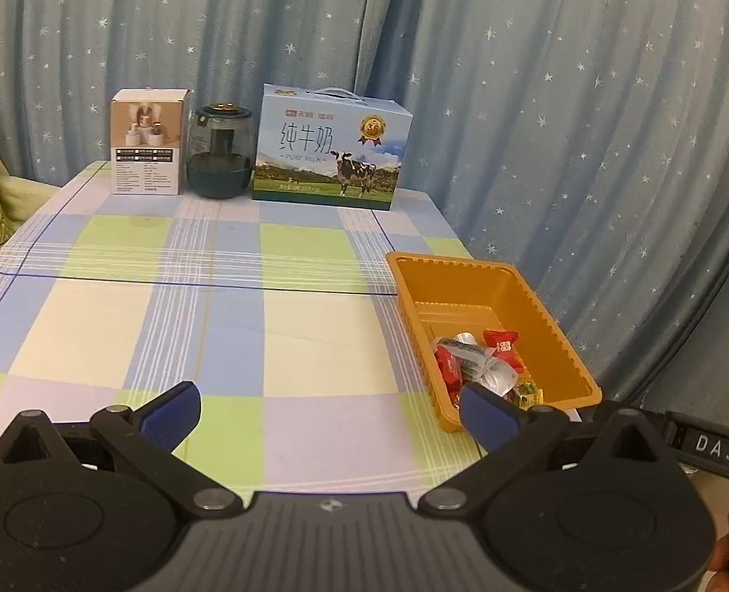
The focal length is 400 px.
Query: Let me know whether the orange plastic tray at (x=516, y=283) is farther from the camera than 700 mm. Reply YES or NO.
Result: NO
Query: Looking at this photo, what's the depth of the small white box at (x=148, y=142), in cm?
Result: 58.1 cm
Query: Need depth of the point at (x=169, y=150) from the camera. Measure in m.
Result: 0.603 m
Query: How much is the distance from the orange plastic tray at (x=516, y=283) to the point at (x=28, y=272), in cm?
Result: 70.8 cm
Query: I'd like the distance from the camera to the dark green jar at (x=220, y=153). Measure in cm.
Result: 62.9 cm
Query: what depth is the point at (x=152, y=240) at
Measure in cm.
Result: 53.3 cm
